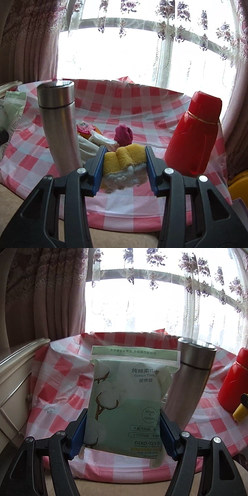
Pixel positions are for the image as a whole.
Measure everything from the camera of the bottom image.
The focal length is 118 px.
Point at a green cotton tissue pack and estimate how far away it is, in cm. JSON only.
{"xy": [125, 391], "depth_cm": 10.0}
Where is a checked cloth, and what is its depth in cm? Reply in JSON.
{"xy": [58, 366], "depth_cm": 34.0}
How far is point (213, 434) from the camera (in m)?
0.220
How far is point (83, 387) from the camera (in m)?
0.410
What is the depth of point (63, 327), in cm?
43.3
